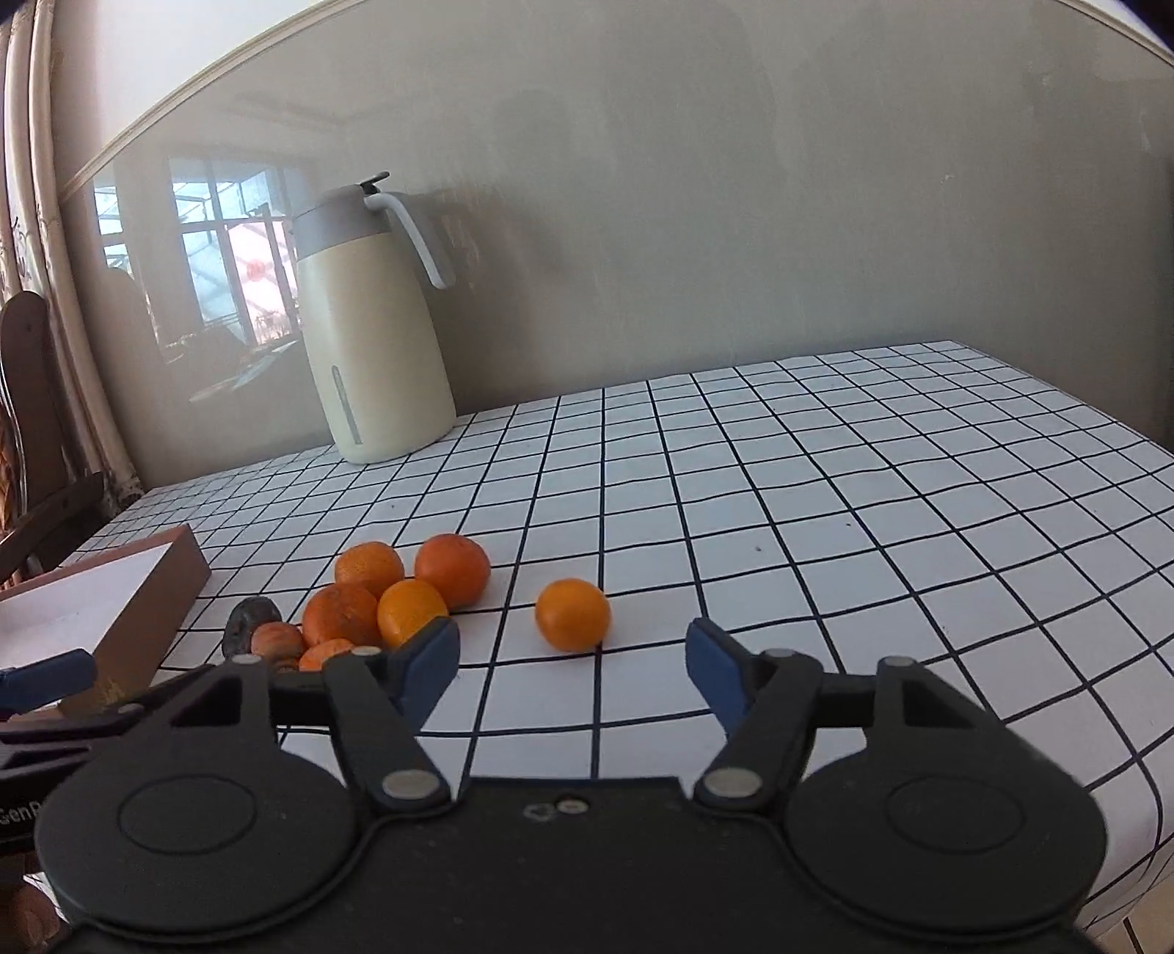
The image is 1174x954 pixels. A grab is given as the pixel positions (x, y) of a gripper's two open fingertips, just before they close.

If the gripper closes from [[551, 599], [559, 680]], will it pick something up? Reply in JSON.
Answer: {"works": true}

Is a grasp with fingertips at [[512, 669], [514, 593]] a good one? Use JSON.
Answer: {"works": false, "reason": "misses"}

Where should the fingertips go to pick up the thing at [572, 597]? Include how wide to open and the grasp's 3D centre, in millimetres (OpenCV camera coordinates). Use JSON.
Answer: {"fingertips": [[517, 608], [646, 662]], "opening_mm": 74, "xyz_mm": [0, 57, 228]}

